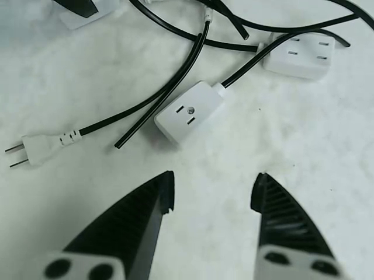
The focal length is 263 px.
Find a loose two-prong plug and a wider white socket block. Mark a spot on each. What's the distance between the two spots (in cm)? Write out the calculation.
Loose two-prong plug: pixel (35, 150), depth ~ 19.5 cm
Wider white socket block: pixel (301, 55), depth ~ 19.9 cm
Offset across the image ~ 21.0 cm
Depth offset = 19.9 - 19.5 = 0.4 cm
Total distance = sqrt(offset across the image**2 + depth offset**2) = sqrt(21.0**2 + 0.4**2) = 21.0 cm
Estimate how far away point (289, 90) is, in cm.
21.4
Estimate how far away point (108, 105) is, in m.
0.209
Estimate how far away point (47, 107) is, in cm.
20.7
